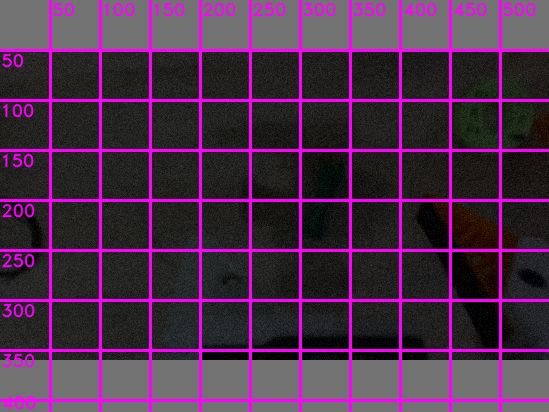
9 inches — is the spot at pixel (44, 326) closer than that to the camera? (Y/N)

N

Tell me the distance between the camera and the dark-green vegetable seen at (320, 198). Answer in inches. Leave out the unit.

15.7

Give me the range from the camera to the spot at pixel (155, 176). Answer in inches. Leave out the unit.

16.3

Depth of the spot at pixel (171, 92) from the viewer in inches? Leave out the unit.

16.1

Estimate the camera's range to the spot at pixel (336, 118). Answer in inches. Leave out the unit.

16.0

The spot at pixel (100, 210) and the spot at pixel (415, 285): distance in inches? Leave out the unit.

16.9

